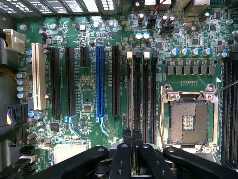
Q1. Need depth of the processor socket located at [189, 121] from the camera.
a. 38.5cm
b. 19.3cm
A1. b

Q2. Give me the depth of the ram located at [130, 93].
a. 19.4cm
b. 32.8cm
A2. a

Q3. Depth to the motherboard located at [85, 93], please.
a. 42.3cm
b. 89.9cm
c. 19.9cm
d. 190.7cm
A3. c

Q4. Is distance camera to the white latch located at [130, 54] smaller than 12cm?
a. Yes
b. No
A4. b

